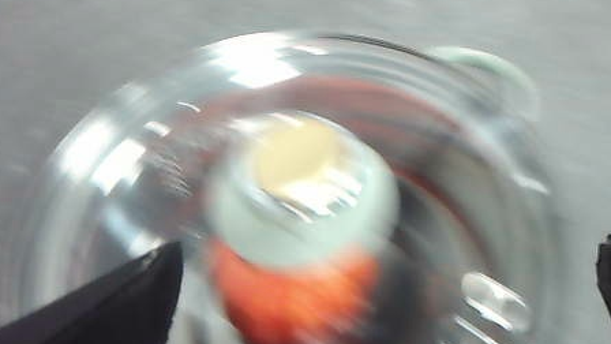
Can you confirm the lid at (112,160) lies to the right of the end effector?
No
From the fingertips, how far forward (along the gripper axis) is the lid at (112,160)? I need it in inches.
6 in
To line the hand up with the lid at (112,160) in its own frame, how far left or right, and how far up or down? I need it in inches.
Left by 5 in, down by 2 in
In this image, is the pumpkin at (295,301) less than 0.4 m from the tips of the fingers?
Yes
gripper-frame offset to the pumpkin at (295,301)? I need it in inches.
Left by 2 in, down by 4 in, forward by 5 in
